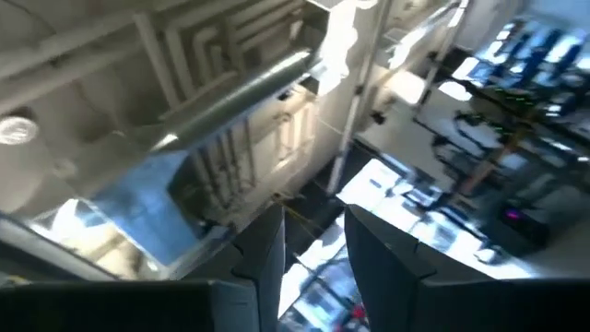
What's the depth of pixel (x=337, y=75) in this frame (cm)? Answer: 248.4
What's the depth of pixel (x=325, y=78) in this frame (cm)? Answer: 241.7
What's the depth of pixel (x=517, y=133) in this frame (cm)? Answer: 321.9
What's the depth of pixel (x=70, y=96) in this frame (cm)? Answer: 142.4
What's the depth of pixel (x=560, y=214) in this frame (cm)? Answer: 298.2
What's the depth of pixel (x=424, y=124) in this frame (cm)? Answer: 393.4
